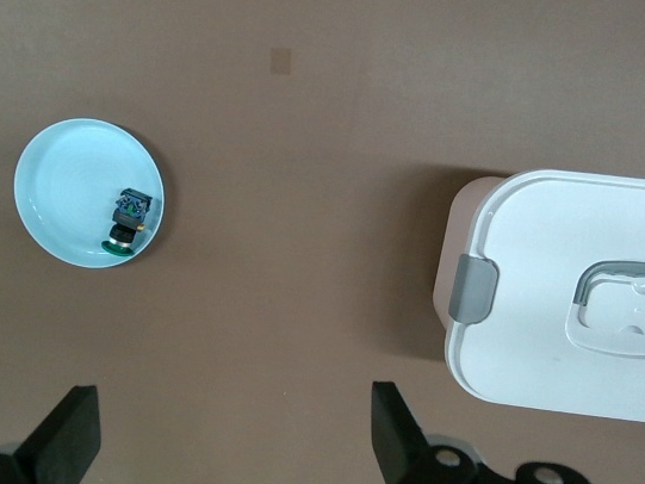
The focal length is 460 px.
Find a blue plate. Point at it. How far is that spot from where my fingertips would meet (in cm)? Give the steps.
Where the fingertips would meet: at (238, 390), depth ≈ 16.4 cm
Blue plate: at (62, 188), depth ≈ 56.7 cm
Ahead = object depth - fingertip depth = 56.7 - 16.4 = 40.3 cm
Right of the fingertips ≈ -24.2 cm
Down from the fingertips ≈ -9.6 cm
Straight-line distance = √(ahead² + right² + down²) = √(40.3² + (-24.2)² + (-9.6)²) = 48.0 cm
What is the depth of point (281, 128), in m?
0.549
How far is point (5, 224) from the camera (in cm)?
58.6
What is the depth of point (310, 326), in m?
0.606
